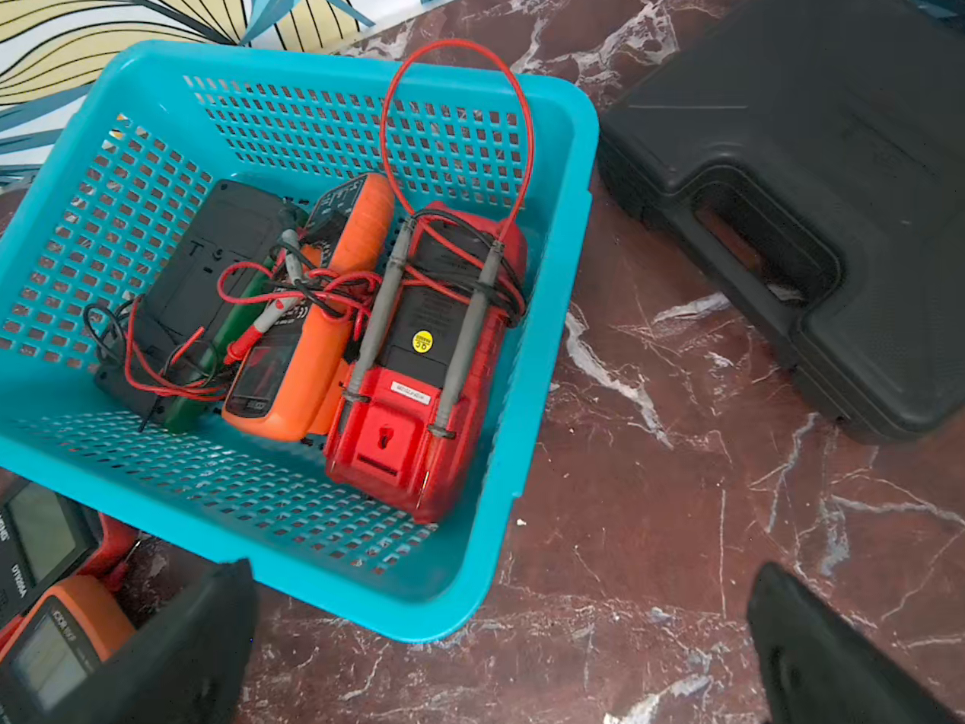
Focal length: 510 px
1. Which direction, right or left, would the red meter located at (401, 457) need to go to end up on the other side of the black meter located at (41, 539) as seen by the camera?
left
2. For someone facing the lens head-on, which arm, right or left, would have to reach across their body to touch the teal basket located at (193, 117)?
left
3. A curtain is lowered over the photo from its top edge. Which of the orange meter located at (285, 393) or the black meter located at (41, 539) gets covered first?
the orange meter
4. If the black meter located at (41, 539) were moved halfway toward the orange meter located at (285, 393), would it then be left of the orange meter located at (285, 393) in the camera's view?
yes
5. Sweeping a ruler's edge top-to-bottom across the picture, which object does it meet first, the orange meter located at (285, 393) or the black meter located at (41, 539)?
the orange meter
